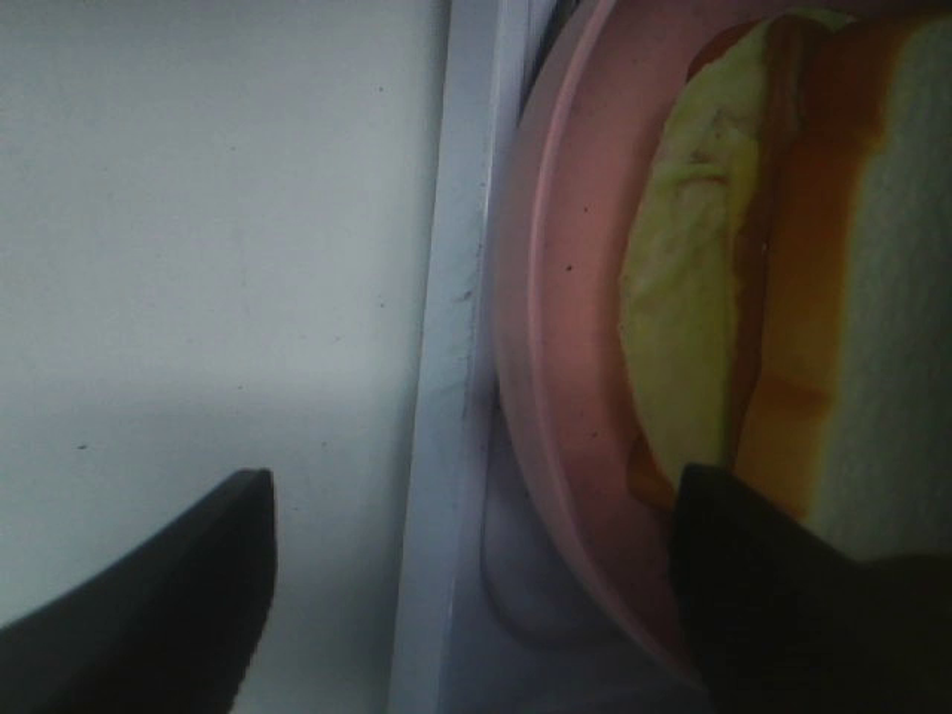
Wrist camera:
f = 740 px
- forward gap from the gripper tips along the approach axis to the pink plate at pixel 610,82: 9cm
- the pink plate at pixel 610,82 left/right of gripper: right
